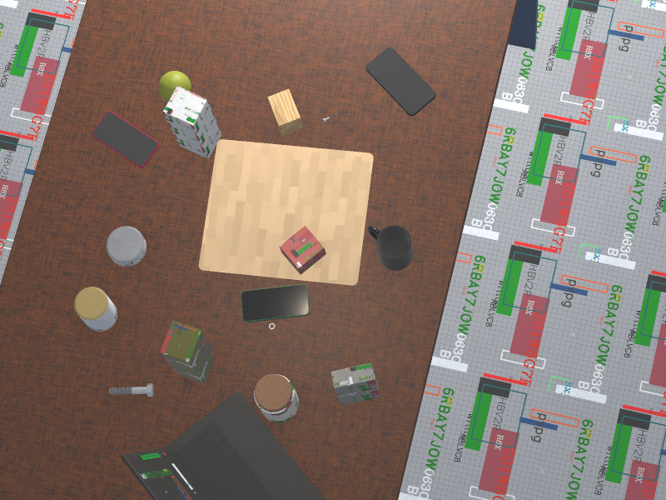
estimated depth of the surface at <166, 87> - 422cm
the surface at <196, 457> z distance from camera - 404cm
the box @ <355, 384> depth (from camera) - 389cm
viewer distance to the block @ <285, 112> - 418cm
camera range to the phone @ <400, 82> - 424cm
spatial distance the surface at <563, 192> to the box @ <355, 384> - 126cm
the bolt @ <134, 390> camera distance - 408cm
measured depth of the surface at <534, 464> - 475cm
